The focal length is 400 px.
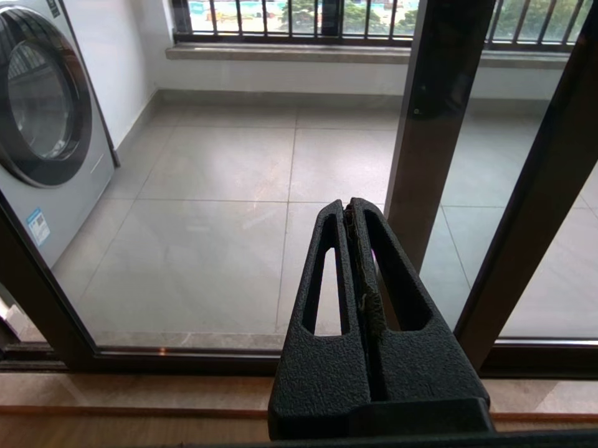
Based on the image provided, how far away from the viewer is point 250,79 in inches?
81.36

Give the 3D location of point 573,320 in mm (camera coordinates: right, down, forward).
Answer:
(827, 293, 1177)

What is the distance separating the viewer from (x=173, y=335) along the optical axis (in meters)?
1.143

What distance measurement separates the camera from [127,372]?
3.517 feet

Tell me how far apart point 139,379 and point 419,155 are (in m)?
0.893

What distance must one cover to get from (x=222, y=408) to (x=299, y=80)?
160.5 cm

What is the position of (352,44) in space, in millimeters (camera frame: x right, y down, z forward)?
(262, -906, 2015)

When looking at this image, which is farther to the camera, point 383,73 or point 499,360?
point 383,73

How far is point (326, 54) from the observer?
1.949 meters

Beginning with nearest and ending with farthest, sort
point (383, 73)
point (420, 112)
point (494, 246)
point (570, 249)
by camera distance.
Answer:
point (420, 112) < point (494, 246) < point (570, 249) < point (383, 73)

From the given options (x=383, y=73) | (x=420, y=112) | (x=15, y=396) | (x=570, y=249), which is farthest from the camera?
(x=383, y=73)

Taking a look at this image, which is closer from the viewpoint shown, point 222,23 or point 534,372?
point 534,372

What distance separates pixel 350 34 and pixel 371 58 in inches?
7.10

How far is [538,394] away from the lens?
1.034 metres

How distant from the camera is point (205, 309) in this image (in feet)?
3.800

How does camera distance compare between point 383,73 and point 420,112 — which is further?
point 383,73

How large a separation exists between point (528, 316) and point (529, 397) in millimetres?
254

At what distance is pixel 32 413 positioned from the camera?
97.9 cm

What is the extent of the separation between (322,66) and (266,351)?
1.458 m

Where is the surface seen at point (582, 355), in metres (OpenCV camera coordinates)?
(0.743, 0.347, 1.022)

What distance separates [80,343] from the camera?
39.91 inches

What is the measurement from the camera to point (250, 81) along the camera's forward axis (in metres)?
2.072

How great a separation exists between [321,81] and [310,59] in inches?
4.91
